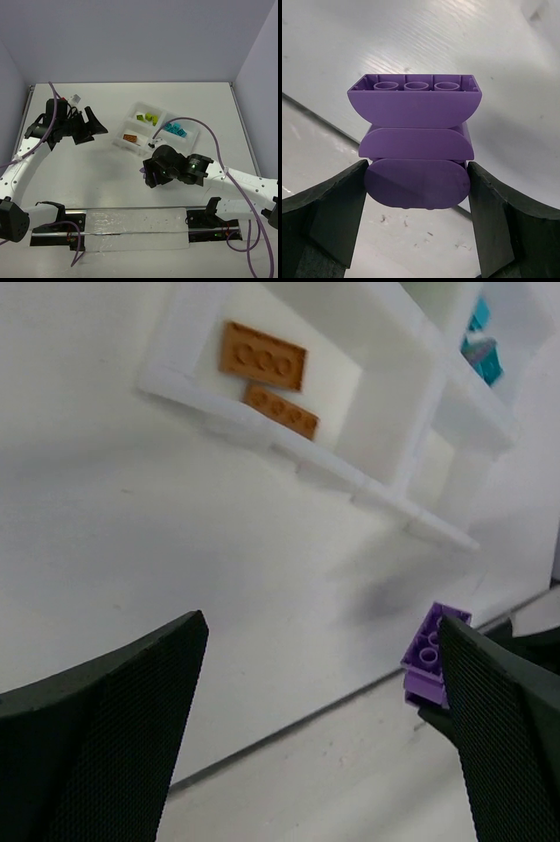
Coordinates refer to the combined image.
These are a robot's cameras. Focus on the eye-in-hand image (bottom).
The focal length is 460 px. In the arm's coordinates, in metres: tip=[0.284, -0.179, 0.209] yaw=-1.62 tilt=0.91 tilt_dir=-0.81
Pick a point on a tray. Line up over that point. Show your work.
Tray: pixel (317, 464)
Where the gripper would land: (125, 528)
Error right in the image ≈ 0.098 m
Error up in the image ≈ 0.041 m
Image right, in the arm's axes = (cos(yaw), sin(yaw)) = (cos(-1.62), sin(-1.62)) = (-0.049, -0.999)
Image up, in the arm's axes = (-sin(yaw), cos(yaw)) = (0.999, -0.049)
Move = error right · image right + error up · image up = 0.098 · (-0.049, -0.999) + 0.041 · (0.999, -0.049) = (0.036, -0.100) m
New position = tip + move = (0.284, -0.179) + (0.036, -0.100) = (0.320, -0.279) m
Length of the move = √(0.036² + (-0.100)²) = 0.106 m
Lined up to begin with (within 0.02 m)? 0.106 ≥ 0.02, so no
